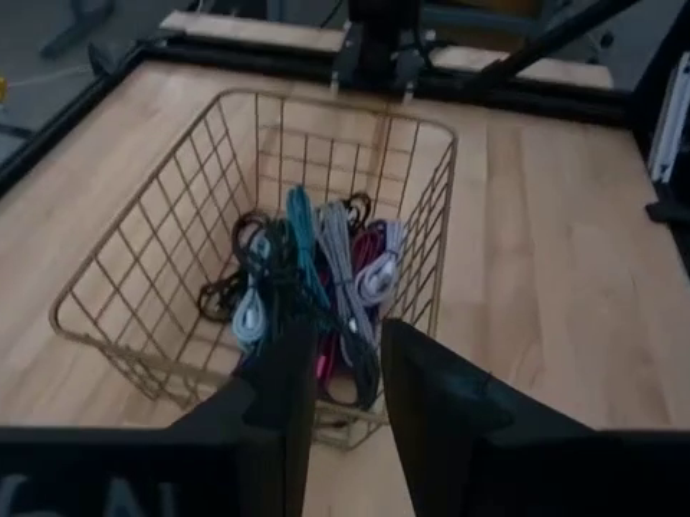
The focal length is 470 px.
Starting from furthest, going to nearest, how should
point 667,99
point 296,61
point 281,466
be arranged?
point 296,61
point 667,99
point 281,466

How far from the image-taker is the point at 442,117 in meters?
0.659

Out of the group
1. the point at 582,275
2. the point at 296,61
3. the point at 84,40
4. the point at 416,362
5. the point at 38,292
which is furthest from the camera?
the point at 84,40

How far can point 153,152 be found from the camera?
0.561 m

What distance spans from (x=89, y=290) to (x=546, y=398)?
411 mm

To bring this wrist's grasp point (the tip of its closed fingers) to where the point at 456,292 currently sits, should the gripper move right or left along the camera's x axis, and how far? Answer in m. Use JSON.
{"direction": "right", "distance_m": 0.103}

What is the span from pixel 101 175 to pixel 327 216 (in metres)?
0.284

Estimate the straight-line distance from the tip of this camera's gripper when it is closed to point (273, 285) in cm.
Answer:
27.3

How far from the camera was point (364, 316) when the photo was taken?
0.376 metres

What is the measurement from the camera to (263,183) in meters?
0.538

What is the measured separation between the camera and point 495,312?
0.440m

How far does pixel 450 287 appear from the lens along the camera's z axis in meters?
0.456

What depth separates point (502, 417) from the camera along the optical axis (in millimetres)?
64

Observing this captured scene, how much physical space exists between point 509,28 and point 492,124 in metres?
1.822

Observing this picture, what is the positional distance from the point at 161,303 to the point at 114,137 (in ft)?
0.933

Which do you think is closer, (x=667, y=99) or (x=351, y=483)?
(x=351, y=483)

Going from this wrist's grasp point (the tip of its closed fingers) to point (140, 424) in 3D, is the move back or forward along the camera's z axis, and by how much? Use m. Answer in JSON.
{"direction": "forward", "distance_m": 0.230}

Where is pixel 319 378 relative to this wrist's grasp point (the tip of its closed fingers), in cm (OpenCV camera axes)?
(-2.2, 7.2, 24.5)

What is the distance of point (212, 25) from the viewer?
2.627ft

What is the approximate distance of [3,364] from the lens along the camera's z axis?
1.184 feet

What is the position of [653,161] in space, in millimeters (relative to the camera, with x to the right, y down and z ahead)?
(387, -122, 611)

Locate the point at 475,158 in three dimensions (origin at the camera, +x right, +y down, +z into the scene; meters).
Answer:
(0.162, -0.126, 0.599)

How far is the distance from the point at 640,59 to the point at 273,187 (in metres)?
2.654

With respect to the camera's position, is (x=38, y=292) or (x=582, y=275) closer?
(x=38, y=292)

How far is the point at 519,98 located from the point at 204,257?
50.4cm

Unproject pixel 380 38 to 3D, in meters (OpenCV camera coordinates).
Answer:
(0.048, -0.305, 0.649)

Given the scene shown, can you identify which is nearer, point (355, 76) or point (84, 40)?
point (355, 76)
